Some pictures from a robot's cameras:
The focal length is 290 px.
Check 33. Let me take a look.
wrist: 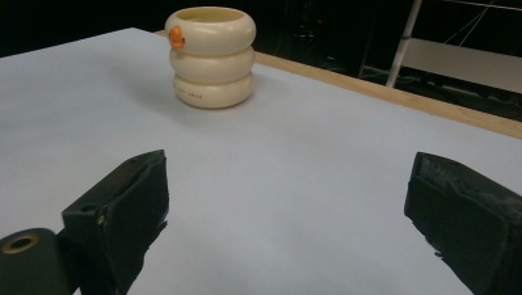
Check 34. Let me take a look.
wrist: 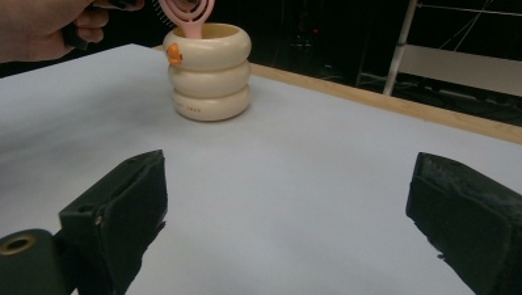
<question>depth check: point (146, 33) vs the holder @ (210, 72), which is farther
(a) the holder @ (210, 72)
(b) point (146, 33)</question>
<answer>b</answer>
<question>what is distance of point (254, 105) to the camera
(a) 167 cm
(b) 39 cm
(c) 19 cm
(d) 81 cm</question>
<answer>b</answer>
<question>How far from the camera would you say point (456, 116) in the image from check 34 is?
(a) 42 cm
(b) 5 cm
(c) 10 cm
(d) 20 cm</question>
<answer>a</answer>
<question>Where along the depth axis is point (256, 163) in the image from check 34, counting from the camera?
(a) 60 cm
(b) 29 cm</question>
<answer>b</answer>
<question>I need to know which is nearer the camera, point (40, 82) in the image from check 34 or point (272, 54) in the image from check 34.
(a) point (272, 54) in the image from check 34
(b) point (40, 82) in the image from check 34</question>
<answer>b</answer>
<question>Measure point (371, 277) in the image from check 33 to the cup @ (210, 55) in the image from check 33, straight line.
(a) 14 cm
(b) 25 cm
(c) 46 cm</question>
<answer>b</answer>
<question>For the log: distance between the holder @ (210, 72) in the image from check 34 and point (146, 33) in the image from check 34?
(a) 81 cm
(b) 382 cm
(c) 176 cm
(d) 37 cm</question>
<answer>a</answer>
